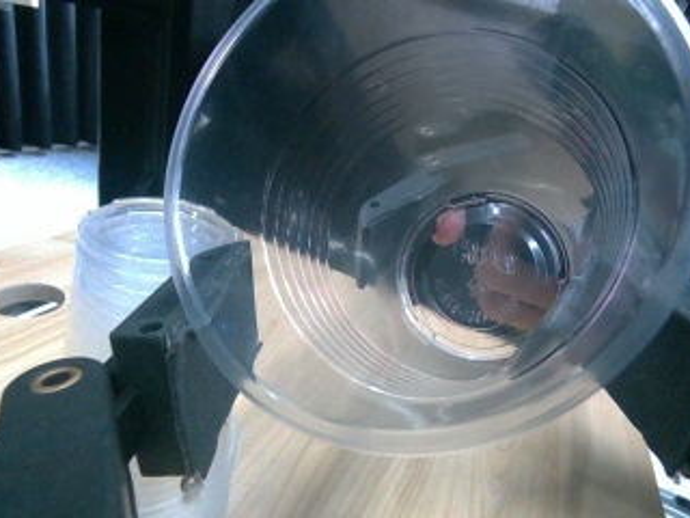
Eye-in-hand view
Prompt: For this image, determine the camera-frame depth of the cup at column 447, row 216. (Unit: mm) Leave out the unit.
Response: 131

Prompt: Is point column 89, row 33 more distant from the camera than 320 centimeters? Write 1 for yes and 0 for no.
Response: 0

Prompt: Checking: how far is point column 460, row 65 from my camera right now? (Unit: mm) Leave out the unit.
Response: 101

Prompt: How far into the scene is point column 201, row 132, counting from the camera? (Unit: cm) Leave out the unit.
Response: 9.3

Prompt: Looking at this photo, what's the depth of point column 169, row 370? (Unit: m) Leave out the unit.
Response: 0.075

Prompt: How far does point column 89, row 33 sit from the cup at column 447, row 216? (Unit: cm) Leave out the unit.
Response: 245.2

